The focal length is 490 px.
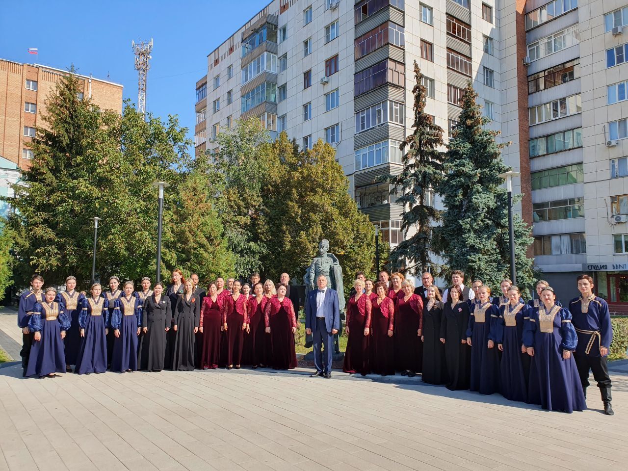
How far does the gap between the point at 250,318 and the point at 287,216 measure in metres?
18.5

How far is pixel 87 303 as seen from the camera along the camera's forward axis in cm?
1055

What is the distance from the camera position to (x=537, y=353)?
7711 mm

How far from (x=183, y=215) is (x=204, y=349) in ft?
51.6

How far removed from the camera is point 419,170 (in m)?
24.7

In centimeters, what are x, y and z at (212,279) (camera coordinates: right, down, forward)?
(-523, 229, 2548)

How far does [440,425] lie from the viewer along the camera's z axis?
6508 millimetres

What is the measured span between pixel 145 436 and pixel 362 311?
546 cm

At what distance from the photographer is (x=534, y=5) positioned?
39500 mm

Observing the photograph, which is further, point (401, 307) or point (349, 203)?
point (349, 203)

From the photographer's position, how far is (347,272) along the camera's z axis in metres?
29.2

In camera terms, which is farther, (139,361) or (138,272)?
(138,272)

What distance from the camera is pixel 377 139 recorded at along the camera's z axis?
32.9 m

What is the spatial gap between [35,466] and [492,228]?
22366 mm

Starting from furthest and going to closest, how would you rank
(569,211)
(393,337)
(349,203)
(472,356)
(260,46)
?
1. (260,46)
2. (569,211)
3. (349,203)
4. (393,337)
5. (472,356)

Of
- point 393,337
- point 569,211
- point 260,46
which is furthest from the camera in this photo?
point 260,46

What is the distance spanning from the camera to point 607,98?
33.6m

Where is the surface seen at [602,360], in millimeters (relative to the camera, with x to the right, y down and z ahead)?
(4416, 1917, 7547)

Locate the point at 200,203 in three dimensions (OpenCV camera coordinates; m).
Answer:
(-5.93, -1.69, 25.89)

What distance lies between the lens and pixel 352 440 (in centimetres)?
579

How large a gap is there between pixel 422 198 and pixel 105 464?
22.0 metres

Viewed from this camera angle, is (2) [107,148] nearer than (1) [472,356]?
No

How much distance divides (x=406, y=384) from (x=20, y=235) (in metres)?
28.5
